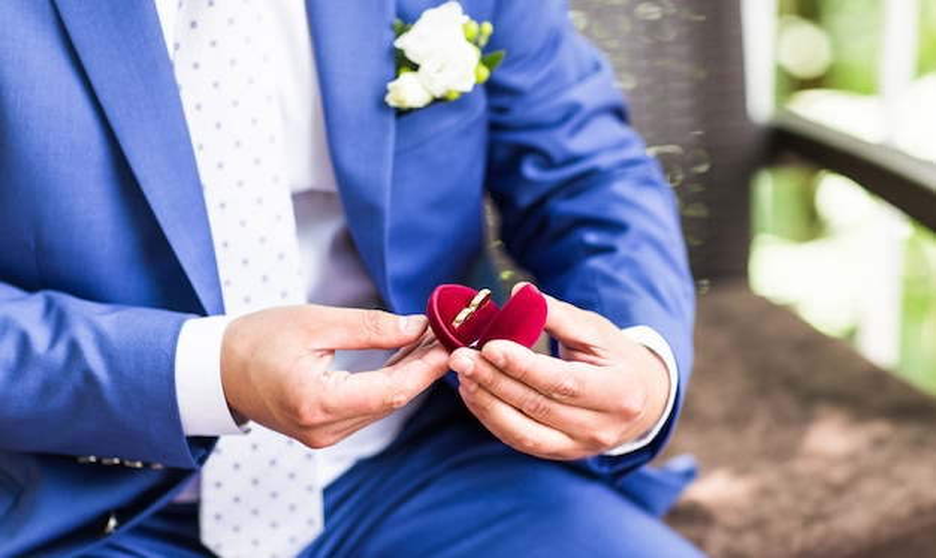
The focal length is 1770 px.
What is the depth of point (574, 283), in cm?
132.0
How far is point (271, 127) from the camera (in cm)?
120.9
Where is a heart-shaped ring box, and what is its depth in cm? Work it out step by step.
Location: (485, 316)
Edge pixels: (426, 314), (545, 317)
Apparent size = sqrt((545 - 426)^2 + (317 - 314)^2) = 119 px
Actual size ≈ 7.2 cm
Distance from the camera = focal length * actual size / apparent size = 1770 * 7.2 / 119 = 107.1 cm
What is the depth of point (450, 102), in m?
1.292
